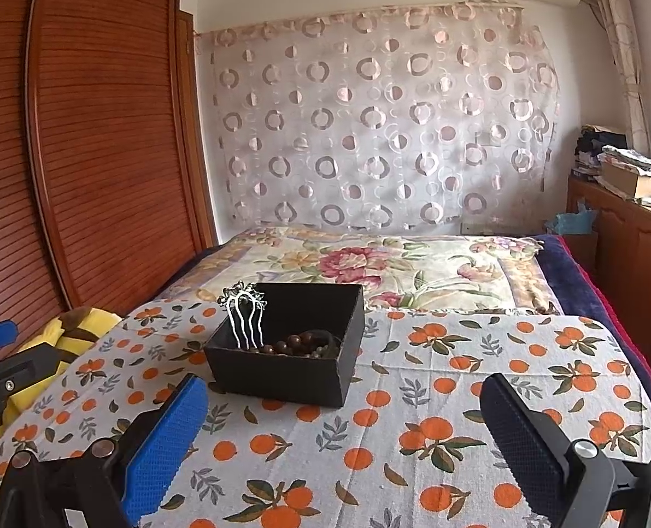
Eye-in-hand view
- Can you measure the spot at (263, 144) to the spot at (261, 197)? Report lengths in feet.
- about 1.2 feet
- Range to the spot at (529, 487)? Report lengths in feet.
- about 0.2 feet
- If I drew a straight line from the spot at (364, 287) to the spot at (403, 212), how long would it be? Report lengths in feet.
- about 4.0 feet
- How far is the spot at (403, 212) from where the picture was taken? Report lengths in feet.
- about 7.0 feet
